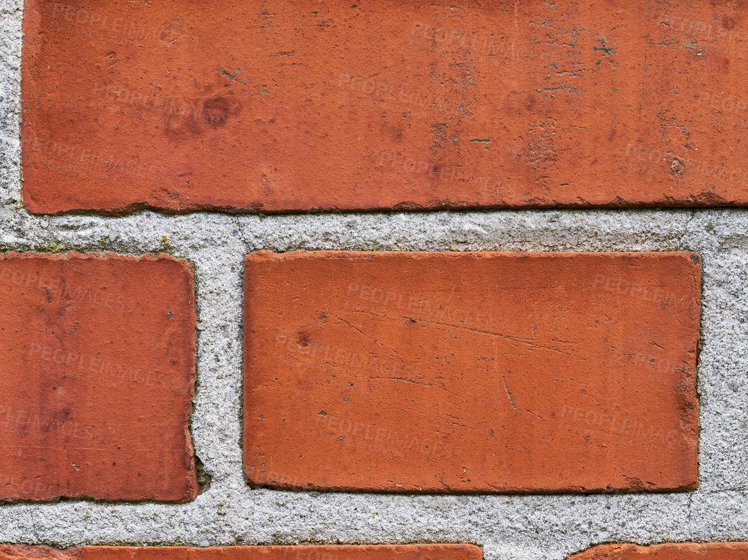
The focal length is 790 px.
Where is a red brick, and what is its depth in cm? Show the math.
Pixel: (470, 372)
Edge pixels: (244, 372), (693, 372)
Apparent size = 693 - 244 = 449 px
True size: about 10.8 cm
Depth = focal length * true size / apparent size = 790 * 10.8 / 449 = 19.0 cm
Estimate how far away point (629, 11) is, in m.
0.19
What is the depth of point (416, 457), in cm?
19.3
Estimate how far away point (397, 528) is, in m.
0.20
